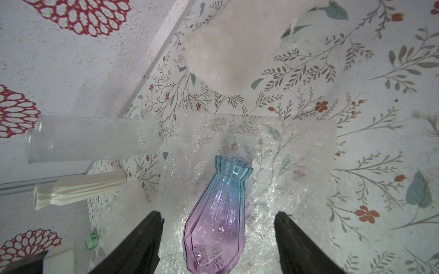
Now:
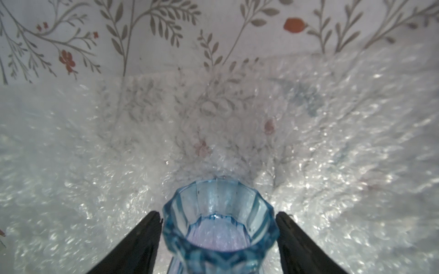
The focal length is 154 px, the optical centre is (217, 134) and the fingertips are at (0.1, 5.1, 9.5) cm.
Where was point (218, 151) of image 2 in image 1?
[240, 148]
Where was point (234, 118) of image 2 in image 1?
[248, 135]
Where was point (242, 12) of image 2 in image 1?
[256, 102]
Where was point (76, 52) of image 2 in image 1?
[202, 104]
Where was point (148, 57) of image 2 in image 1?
[224, 110]
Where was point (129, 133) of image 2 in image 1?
[209, 134]
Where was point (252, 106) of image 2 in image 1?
[255, 132]
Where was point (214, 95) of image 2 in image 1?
[243, 126]
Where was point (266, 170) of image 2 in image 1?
[257, 160]
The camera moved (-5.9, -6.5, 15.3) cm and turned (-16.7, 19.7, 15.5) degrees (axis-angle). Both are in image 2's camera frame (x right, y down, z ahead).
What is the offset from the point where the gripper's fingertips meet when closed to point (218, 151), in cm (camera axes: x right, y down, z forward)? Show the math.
In image 1: (240, 148)
Lens distortion: small
Corrected for the turn = (240, 148) rotated by (16.7, -19.7, -15.5) degrees = (183, 103)
Parallax in y = 103 - 151 = -48 px
Pixels from centre = 103 - 134 = -31 px
Depth = (focal length * move down - pixels from centre * move ahead) / parallax = (154 * (-6.5) - (-31) * 15.3) / (-48) = (-1001 - (-474.3)) / (-48) = -526.7 / (-48) = 11.0 cm
Right of the camera = (x - centre x) * depth / focal length = (218 - 217) * 11.0 / 154 = 0.1 cm
Down from the camera = (y - centre y) * depth / focal length = (151 - 134) * 11.0 / 154 = 1.2 cm
Offset = (right, down, depth) - fingertips = (0.1, 1.2, 11.0) - (0.1, 5.1, 9.5) = (0.0, -3.9, 1.5) cm
Would closing now pinch that exact spot? no
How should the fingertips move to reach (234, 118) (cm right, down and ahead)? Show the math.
In image 1: (248, 135)
Lens distortion: small
Corrected for the turn = (248, 135) rotated by (16.7, -19.7, -15.5) degrees = (188, 88)
Parallax in x = 188 - 234 = -46 px
Pixels from centre = 188 - 217 = -29 px
Depth = (focal length * move right - pixels from centre * move ahead) / parallax = (154 * (-5.9) - (-29) * 15.3) / (-46) = (-908.6 - (-443.7)) / (-46) = -464.9 / (-46) = 10.1 cm
Right of the camera = (x - centre x) * depth / focal length = (234 - 217) * 10.1 / 154 = 1.1 cm
Down from the camera = (y - centre y) * depth / focal length = (118 - 134) * 10.1 / 154 = -1.0 cm
Offset = (right, down, depth) - fingertips = (1.1, -1.0, 10.1) - (0.1, 5.1, 9.5) = (1.0, -6.1, 0.6) cm
Would closing now pinch that exact spot? no
